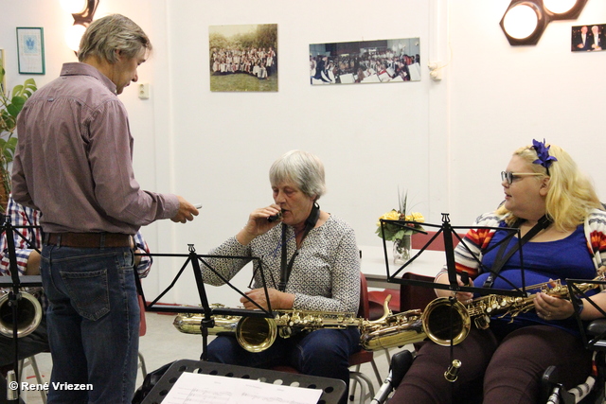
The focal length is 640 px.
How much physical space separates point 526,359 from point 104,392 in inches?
55.8

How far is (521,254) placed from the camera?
79.6 inches

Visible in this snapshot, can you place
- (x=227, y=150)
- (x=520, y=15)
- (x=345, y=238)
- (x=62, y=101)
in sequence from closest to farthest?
(x=62, y=101), (x=345, y=238), (x=520, y=15), (x=227, y=150)

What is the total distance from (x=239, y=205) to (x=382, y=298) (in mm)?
1663

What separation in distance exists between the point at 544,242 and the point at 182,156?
315 centimetres

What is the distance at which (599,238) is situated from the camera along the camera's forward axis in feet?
7.73

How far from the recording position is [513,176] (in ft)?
8.21

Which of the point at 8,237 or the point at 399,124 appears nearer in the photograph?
the point at 8,237

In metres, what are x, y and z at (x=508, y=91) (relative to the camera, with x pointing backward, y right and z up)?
(-4.14, 1.34, 0.72)

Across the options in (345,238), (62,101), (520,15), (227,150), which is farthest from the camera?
(227,150)

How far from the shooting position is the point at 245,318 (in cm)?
253

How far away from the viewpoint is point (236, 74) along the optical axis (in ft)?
15.5

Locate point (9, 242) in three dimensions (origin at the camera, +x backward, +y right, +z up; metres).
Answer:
(-2.21, -1.02, -0.14)

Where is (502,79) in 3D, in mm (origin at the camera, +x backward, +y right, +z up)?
(-4141, 1299, 796)

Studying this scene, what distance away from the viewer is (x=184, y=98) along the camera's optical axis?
487 cm

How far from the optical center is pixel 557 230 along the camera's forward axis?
8.01 feet

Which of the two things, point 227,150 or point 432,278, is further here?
point 227,150

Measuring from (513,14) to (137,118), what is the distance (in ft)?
9.30

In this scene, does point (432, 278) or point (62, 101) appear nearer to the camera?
point (62, 101)

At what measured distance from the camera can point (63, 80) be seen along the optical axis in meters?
2.10

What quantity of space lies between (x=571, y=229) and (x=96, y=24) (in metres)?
1.88

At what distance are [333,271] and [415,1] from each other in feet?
7.97

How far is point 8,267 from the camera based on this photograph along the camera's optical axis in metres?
2.75
